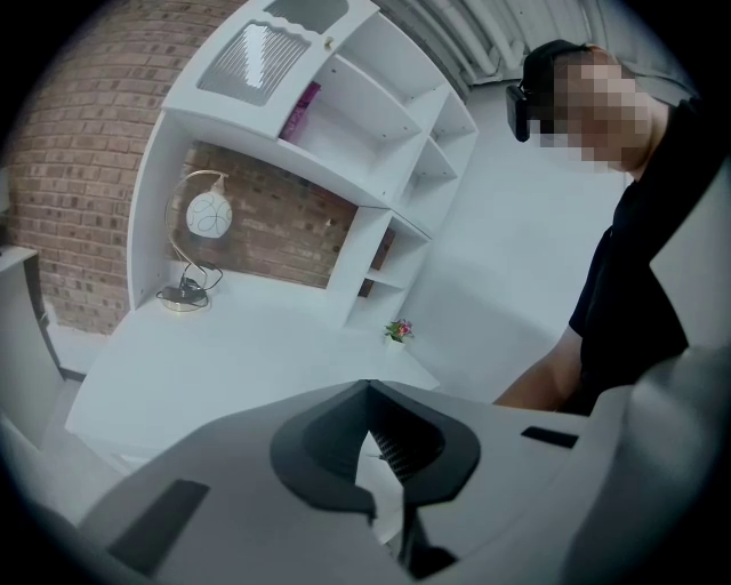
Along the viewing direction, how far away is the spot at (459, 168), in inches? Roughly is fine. Roughly 26 in from the viewpoint.
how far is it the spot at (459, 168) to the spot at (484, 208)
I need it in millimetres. Close to 240 mm.
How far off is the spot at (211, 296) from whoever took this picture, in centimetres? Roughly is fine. About 50 cm from the camera.
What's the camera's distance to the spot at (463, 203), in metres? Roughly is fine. Its depth is about 0.82 m.
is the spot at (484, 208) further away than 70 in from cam No.
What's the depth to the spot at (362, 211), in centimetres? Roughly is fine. About 69 cm.
